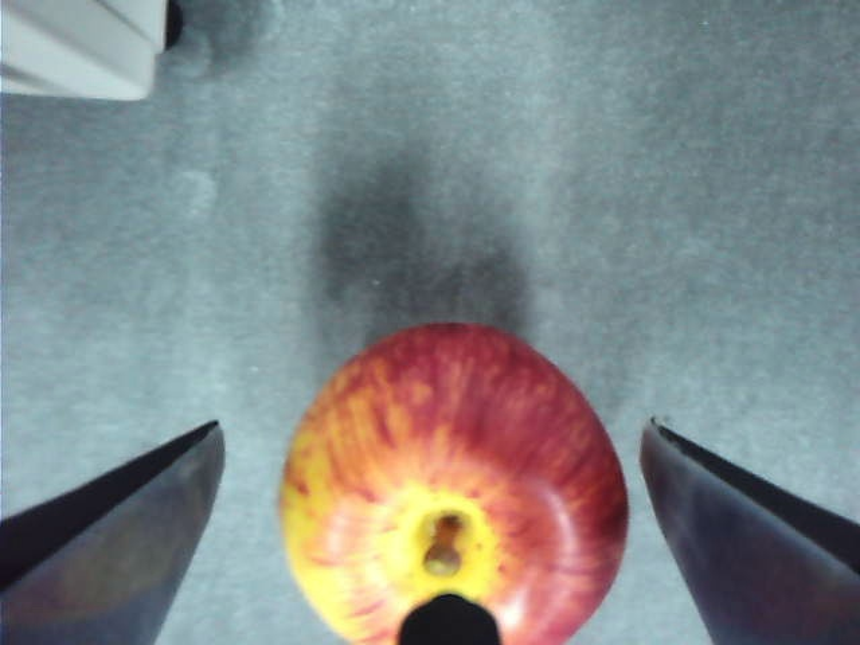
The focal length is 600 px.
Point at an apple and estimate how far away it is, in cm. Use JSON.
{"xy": [456, 484], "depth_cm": 11.2}
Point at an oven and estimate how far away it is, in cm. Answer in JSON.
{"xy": [81, 47], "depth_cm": 12.1}
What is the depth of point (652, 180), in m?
0.173
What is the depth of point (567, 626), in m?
0.117
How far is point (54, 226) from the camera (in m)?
0.182
